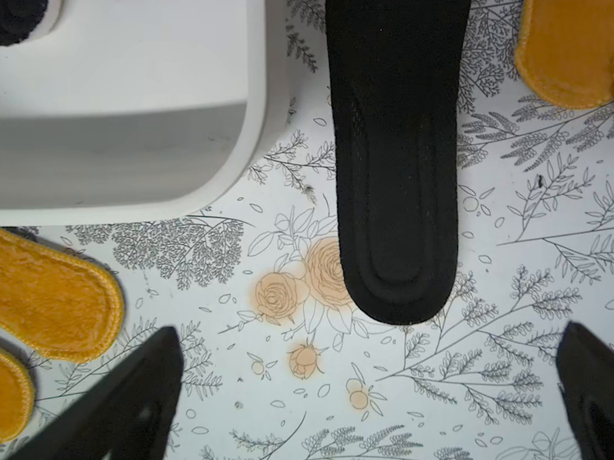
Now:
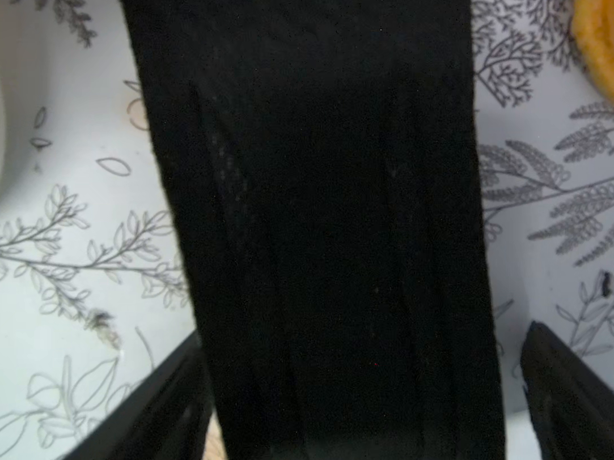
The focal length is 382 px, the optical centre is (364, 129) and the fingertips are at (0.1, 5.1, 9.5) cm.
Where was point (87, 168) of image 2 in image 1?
[309, 122]
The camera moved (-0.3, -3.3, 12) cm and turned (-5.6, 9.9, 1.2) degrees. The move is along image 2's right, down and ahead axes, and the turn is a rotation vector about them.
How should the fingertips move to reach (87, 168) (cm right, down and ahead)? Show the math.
Same point in image 1: (309, 122)
Lens distortion: small
Corrected for the turn = (309, 122) rotated by (5.6, -9.9, -1.2) degrees = (238, 85)
Disparity in x = 238 - 87 = 151 px
Pixels from centre = 238 - 364 = -126 px
Depth = (focal length × move right - pixels from centre × move ahead) / disparity = (382 × (-0.3) - (-126) × 12) / 151 = (-114.6 - (-1512)) / 151 = 1397.4 / 151 = 9.3 cm
Right of the camera = (x - centre x) × depth / focal length = (87 - 364) × 9.3 / 382 = -6.7 cm
Down from the camera = (y - centre y) × depth / focal length = (168 - 129) × 9.3 / 382 = 0.9 cm
Offset = (right, down, depth) - fingertips = (-6.7, 0.9, 9.3) - (0.1, 5.1, 9.5) = (-6.8, -4.2, -0.2) cm
Would the fingertips close on that exact spot? no
